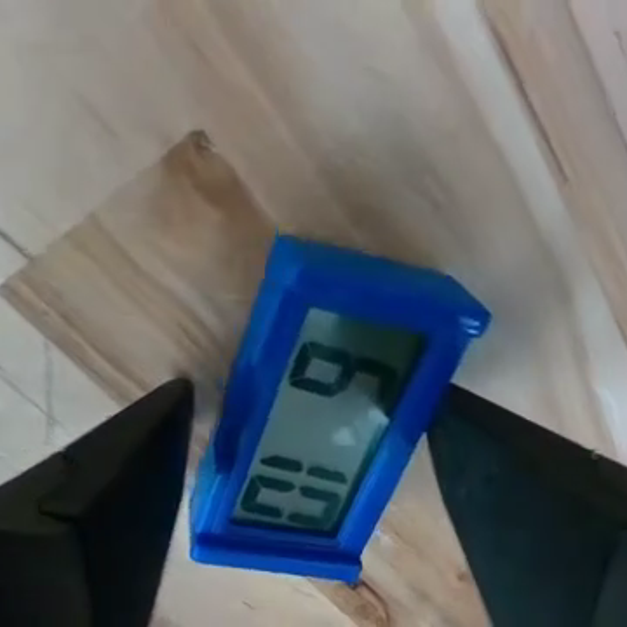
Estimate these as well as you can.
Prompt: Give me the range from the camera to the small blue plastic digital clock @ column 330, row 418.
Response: 8.7 cm

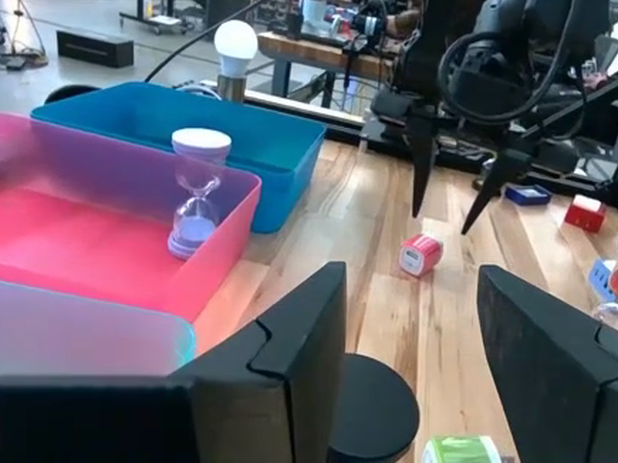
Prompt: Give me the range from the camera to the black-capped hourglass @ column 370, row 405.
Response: 16.4 cm

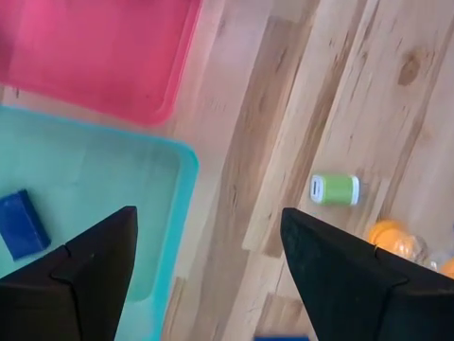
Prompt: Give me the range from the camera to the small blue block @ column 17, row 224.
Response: 28.9 cm

